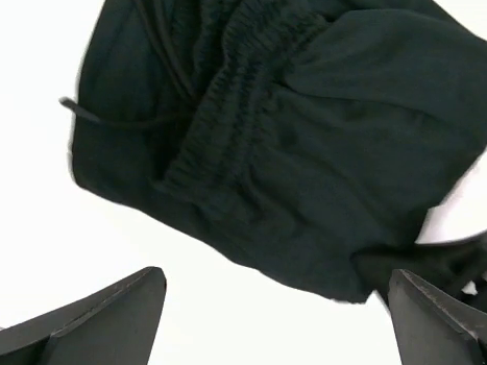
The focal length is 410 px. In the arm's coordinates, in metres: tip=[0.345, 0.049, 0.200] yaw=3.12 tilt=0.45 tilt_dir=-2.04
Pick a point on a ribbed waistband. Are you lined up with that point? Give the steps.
Ribbed waistband: at (272, 23)
Spot straight below the gripper: (235, 151)
Gap right in the picture: about 0.027 m
Gap up in the picture: about 0.082 m
Picture right, in the arm's axes = (cos(yaw), sin(yaw)) = (cos(3.12), sin(3.12)) = (-1.000, 0.022)
Picture up, in the arm's axes = (-sin(yaw), cos(yaw)) = (-0.022, -1.000)
Move = gap right * picture right + gap up * picture up = 0.027 * (-1.000, 0.022) + 0.082 * (-0.022, -1.000) = (-0.029, -0.081) m
New position = tip + move = (0.345, 0.049) + (-0.029, -0.081) = (0.316, -0.032) m
Distance to move = sqrt((-0.029)^2 + (-0.081)^2) = 0.086 m
Lined up (within 0.02 m)? 0.086 >= 0.02, so no
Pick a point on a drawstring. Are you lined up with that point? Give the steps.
Drawstring: at (152, 13)
Spot straight below the gripper: (235, 151)
Gap right in the picture: about -0.046 m
Gap up in the picture: about 0.088 m
Picture right, in the arm's axes = (cos(yaw), sin(yaw)) = (cos(3.12), sin(3.12)) = (-1.000, 0.022)
Picture up, in the arm's axes = (-sin(yaw), cos(yaw)) = (-0.022, -1.000)
Move = gap right * picture right + gap up * picture up = -0.046 * (-1.000, 0.022) + 0.088 * (-0.022, -1.000) = (0.044, -0.089) m
New position = tip + move = (0.345, 0.049) + (0.044, -0.089) = (0.389, -0.040) m
Distance to move = sqrt(0.044^2 + (-0.089)^2) = 0.099 m
Lined up (within 0.02 m)? 0.099 >= 0.02, so no
